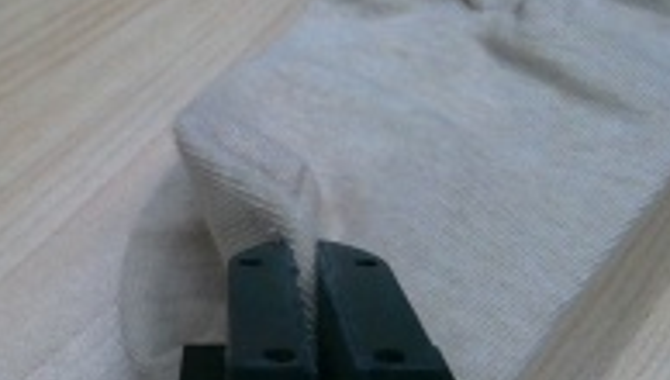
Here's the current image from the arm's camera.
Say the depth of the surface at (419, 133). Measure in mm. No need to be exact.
roughly 158 mm
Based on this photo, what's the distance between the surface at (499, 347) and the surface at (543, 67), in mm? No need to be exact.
roughly 78 mm
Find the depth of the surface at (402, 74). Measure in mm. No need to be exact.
roughly 171 mm
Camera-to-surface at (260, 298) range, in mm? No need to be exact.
roughly 92 mm
